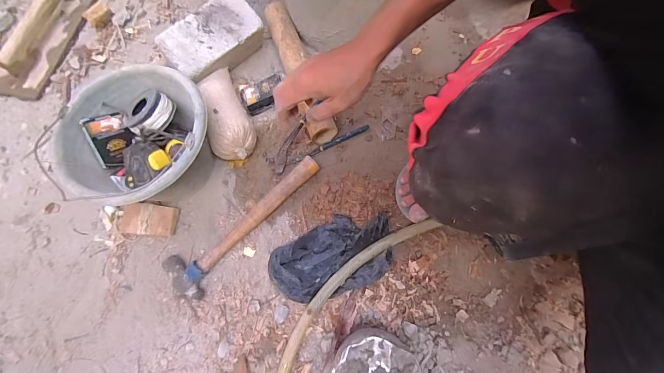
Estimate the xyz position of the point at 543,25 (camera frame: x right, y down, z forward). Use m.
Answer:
(0.165, -0.125, 0.248)

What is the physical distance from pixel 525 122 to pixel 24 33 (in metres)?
1.06

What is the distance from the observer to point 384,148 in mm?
654

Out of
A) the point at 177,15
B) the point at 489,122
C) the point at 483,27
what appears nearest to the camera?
the point at 489,122

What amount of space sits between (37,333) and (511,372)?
815 millimetres

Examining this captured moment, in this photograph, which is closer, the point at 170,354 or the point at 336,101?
the point at 336,101

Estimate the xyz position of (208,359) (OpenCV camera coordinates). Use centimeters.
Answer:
(-20.9, 29.2, 54.0)

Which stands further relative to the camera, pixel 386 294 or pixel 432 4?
pixel 386 294

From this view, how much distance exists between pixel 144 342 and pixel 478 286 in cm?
59.0

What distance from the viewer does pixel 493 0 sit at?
72.7 cm

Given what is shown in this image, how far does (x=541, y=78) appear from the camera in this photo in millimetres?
193

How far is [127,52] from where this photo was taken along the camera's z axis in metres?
0.78

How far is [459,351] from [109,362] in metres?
0.59

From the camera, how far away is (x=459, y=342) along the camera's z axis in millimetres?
522

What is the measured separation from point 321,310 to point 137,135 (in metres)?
0.46

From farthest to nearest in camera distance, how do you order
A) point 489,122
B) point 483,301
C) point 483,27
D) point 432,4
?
point 483,27 > point 483,301 > point 432,4 > point 489,122

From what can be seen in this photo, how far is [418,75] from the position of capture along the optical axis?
0.70 meters

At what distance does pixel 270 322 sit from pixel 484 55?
0.51 metres

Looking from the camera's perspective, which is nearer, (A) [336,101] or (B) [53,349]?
(A) [336,101]

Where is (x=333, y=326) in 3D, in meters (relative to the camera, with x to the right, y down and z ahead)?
(0.002, 0.237, 0.541)

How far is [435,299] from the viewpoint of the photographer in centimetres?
54.6

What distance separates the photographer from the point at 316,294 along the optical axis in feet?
1.79

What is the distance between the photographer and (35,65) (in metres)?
0.76
